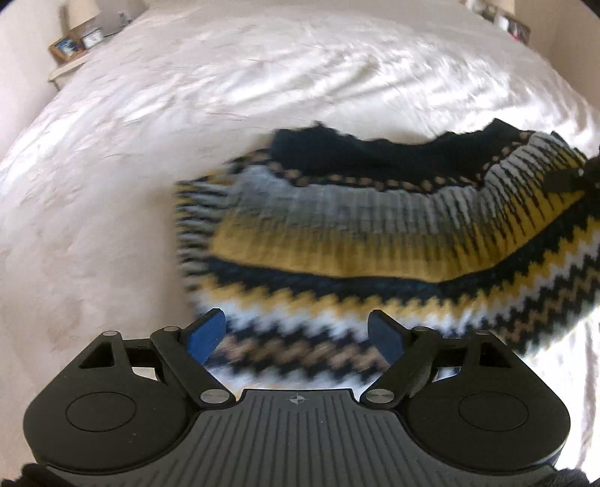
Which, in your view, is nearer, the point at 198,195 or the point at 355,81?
the point at 198,195

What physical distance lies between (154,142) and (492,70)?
2.545ft

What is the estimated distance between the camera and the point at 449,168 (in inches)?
10.08

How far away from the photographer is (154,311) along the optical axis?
199 mm

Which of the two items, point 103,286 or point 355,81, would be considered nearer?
point 103,286

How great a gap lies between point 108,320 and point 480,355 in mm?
253

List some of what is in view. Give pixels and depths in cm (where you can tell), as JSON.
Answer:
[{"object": "cream bedspread", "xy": [187, 93], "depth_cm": 34.9}, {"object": "small knitted sweater", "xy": [375, 239]}]

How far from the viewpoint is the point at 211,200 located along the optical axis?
0.790ft

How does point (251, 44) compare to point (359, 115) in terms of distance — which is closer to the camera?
point (359, 115)

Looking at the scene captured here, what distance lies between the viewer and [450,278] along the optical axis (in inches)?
8.11

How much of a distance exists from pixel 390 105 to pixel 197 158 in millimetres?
265

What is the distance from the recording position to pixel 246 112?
0.318 meters

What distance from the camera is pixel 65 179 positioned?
0.268 meters

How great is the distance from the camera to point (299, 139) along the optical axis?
0.900 ft

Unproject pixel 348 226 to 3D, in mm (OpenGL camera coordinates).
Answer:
(44, 21, -230)

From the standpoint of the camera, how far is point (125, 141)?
298mm

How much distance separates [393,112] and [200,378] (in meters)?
0.372

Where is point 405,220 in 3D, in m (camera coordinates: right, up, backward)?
(0.095, 0.027, -0.229)
